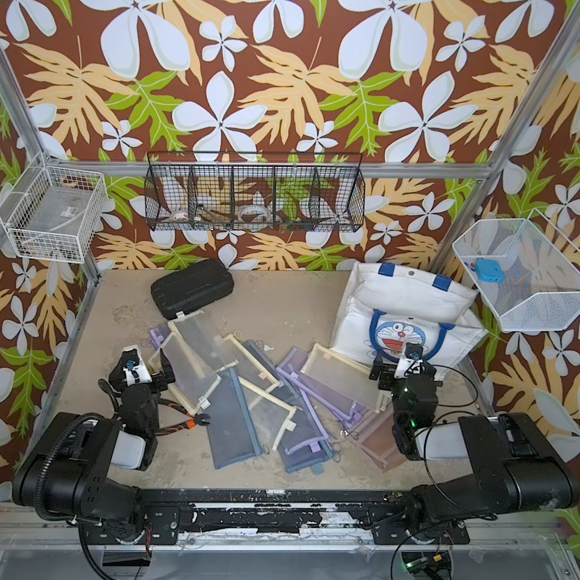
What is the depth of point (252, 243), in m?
1.176
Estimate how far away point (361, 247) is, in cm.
120.0
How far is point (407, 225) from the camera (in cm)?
112.9
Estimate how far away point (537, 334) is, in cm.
81.7
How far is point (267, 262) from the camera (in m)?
1.245
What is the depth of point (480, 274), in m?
0.872
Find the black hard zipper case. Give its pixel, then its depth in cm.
(210, 282), 112.8 cm
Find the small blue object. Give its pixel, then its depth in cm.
(488, 270), 87.3 cm
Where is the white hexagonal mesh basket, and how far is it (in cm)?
(530, 279), 83.5 cm
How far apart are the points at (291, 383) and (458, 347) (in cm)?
41.7
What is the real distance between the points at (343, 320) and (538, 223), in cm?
48.9
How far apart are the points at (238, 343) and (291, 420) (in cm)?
27.0
